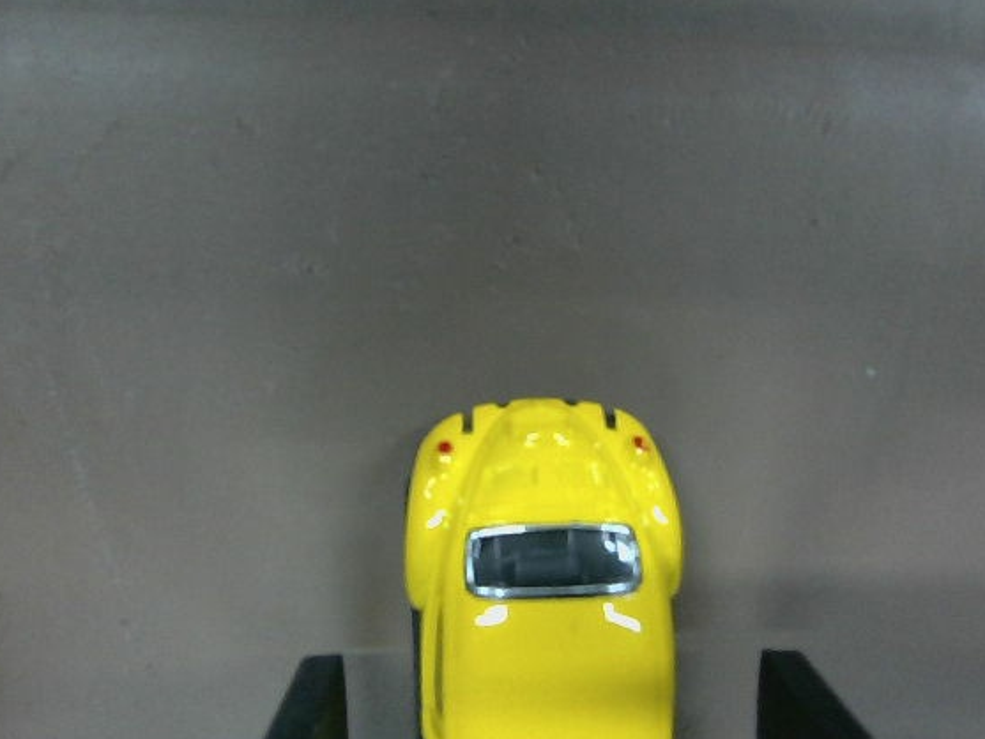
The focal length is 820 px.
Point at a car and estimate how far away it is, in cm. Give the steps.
Position in the image: (545, 520)
Endpoints: (411, 605), (671, 605)
Apparent span = 671 − 411 = 260 px
Actual span ≈ 4.2 cm
Distance from the camera = focal length × actual span ÷ apparent span = 820 × 4.2 ÷ 260 = 13.2 cm
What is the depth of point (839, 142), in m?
0.15
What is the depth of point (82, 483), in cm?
15.2
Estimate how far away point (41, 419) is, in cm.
15.0
